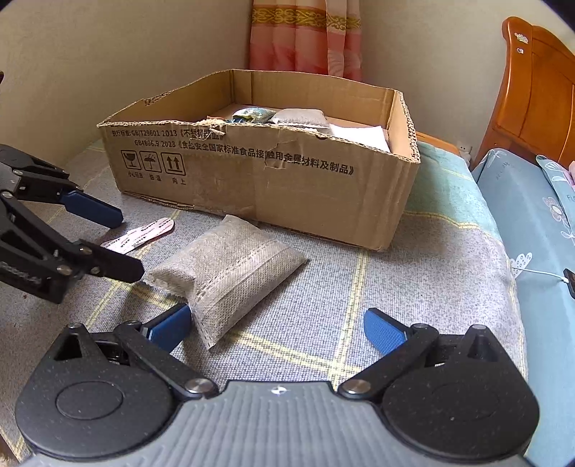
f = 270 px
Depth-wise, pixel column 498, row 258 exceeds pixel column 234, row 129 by 29mm.
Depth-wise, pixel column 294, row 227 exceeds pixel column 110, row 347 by 115mm.
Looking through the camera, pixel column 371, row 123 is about 332mm away.
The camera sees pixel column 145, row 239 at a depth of 191mm.
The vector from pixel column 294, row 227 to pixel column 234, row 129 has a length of 80mm.
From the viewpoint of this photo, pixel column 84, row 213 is 169mm away.
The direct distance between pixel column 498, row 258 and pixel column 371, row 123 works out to 249mm.
